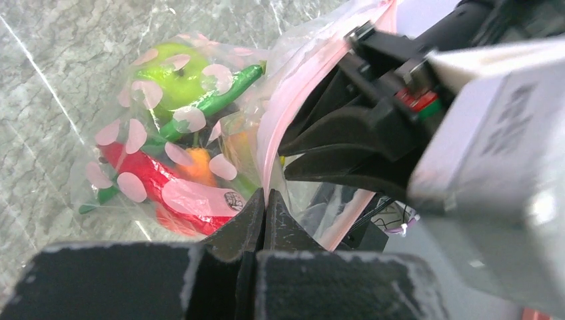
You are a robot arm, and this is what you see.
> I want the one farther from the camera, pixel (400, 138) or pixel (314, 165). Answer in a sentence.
That would be pixel (314, 165).
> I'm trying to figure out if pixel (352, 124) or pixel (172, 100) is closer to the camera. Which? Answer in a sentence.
The closer one is pixel (352, 124).
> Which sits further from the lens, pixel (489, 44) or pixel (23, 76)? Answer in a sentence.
Pixel (23, 76) is further away.
